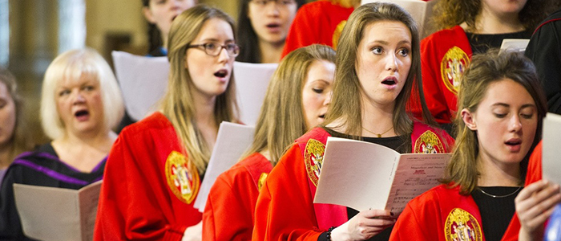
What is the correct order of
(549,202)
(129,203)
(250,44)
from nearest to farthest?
(549,202) < (129,203) < (250,44)

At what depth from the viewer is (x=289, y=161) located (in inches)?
236

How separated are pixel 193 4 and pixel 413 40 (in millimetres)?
5025

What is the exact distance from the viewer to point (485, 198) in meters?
5.35

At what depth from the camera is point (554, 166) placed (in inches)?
172

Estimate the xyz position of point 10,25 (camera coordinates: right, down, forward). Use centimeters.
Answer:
(-345, -121, 2202)

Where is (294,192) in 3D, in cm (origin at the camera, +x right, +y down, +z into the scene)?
(5, 25, 591)

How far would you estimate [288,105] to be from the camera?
6.94 meters

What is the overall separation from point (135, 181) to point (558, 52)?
2400mm

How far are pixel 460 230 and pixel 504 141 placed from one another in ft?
0.99

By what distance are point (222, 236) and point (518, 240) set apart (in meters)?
2.19

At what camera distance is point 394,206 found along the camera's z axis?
17.9 feet

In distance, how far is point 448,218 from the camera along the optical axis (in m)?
5.30

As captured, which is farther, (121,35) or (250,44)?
(121,35)

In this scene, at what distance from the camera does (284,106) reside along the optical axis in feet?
22.8

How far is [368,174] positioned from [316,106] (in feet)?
4.88

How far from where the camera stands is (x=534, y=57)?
20.1ft

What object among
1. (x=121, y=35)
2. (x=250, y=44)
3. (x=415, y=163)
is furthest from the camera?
(x=121, y=35)

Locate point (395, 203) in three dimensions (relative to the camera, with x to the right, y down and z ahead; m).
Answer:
(0.36, 0.26, 5.45)

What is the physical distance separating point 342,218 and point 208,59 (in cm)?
235

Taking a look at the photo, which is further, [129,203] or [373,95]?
[129,203]

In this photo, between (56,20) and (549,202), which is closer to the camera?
(549,202)

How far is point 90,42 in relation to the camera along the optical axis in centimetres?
1941
